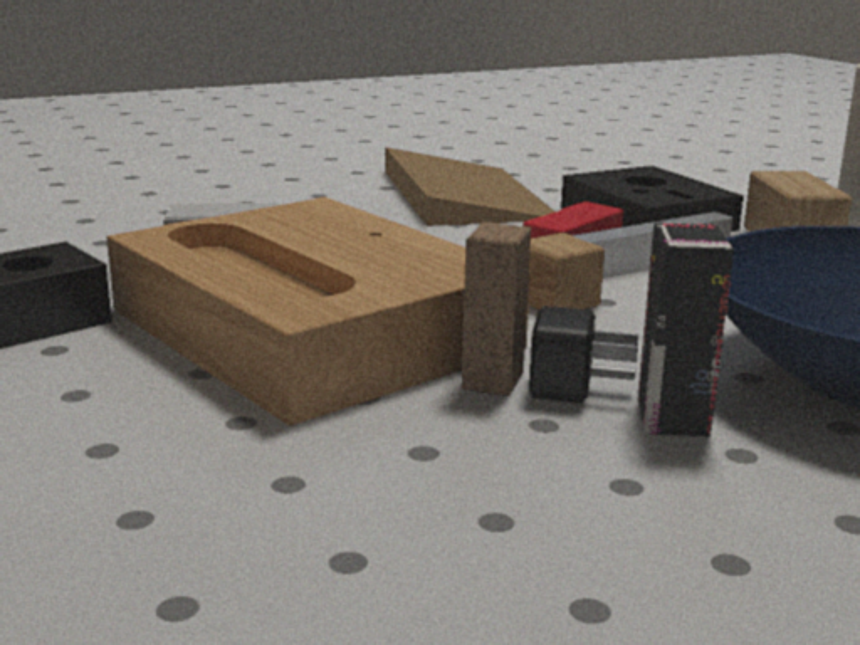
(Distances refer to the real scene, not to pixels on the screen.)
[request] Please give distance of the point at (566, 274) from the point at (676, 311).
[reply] 126 mm
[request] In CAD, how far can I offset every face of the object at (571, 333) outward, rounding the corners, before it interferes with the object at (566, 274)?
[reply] 61 mm
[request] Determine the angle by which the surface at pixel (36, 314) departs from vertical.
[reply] 0 degrees
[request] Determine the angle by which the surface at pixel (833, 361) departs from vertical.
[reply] 40 degrees
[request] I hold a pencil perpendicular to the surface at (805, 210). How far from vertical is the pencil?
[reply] 90 degrees
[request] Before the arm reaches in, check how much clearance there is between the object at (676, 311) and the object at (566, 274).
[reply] 91 mm
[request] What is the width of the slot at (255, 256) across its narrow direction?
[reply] 35 mm
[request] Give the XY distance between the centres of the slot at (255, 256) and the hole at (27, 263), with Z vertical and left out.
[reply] 101 mm
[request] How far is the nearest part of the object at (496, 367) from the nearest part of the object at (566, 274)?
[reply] 67 mm
